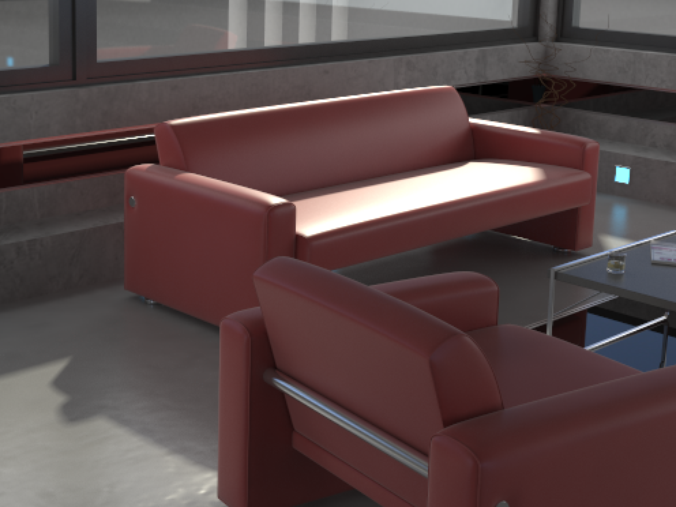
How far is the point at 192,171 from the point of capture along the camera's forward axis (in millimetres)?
5792

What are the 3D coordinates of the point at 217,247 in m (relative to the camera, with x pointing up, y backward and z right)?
(0.03, -5.39, -0.54)

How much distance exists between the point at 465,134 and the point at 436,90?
31cm

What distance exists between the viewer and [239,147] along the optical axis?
237 inches

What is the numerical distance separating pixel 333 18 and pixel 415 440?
194 inches

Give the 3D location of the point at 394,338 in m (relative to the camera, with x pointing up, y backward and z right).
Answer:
(-0.21, -3.08, 0.14)

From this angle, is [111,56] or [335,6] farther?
[335,6]

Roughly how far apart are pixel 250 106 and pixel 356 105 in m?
0.77

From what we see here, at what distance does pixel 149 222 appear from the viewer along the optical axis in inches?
225

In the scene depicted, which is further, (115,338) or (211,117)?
(211,117)

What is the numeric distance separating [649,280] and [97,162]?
2.91 meters

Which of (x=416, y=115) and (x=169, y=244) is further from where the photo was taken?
(x=416, y=115)

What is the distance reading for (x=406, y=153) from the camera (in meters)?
6.90

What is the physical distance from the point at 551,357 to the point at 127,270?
2.62 m

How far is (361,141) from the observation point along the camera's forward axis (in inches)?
261

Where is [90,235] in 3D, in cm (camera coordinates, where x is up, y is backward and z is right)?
(9, -609, -126)

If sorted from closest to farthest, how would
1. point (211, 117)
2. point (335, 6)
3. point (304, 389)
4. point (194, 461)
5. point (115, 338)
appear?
1. point (304, 389)
2. point (194, 461)
3. point (115, 338)
4. point (211, 117)
5. point (335, 6)

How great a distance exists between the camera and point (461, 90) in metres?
8.61

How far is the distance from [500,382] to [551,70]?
5.91 m

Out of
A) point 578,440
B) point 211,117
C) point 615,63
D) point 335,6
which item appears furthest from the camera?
point 615,63

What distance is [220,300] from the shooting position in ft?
17.8

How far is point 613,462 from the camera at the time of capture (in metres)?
3.16

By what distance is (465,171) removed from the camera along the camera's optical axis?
6.75 m
